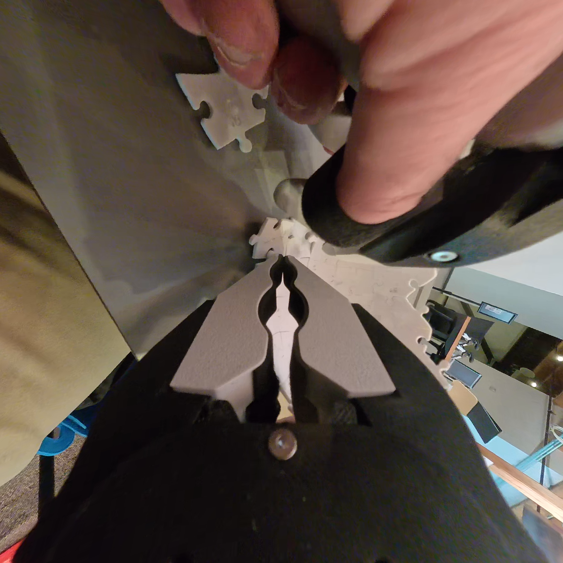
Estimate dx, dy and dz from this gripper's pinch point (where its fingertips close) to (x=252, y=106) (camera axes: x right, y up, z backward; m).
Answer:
(-0.013, 0.062, 0.050)

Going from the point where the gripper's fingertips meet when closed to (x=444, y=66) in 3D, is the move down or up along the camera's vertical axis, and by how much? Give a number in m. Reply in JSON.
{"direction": "up", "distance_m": 0.017}

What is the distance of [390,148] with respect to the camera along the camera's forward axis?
0.048 m

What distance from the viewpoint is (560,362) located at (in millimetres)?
4572

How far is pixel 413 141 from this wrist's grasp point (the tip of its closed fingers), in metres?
0.111

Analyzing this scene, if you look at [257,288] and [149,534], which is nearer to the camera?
[149,534]

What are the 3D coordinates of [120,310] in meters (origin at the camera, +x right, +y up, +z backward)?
(-0.066, -0.012, -0.097)

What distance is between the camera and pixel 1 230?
116 mm

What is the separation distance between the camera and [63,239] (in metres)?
0.137

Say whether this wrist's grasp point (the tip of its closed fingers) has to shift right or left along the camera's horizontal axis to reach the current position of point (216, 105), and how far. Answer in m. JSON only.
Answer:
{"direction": "left", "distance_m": 0.026}

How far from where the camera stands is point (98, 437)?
0.054 m

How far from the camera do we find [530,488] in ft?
9.973

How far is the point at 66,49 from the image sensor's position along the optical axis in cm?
6.2

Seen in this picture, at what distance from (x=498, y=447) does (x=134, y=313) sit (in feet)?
23.034

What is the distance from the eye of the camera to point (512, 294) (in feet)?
15.392

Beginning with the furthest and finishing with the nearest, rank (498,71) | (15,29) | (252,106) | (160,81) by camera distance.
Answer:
(252,106)
(160,81)
(15,29)
(498,71)

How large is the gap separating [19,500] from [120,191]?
1.317 meters

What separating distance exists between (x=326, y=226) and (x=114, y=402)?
77 millimetres

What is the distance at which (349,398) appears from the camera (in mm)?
63

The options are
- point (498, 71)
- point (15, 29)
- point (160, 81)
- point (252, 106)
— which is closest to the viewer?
point (498, 71)

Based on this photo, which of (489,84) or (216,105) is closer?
(489,84)

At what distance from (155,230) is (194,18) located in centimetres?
6.5

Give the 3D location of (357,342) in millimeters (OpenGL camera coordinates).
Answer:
(25, -20, -79)

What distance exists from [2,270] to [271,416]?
0.187 metres

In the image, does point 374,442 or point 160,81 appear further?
point 160,81

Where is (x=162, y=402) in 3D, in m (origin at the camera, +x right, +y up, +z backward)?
(-0.031, -0.031, -0.061)

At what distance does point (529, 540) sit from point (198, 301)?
0.124 m
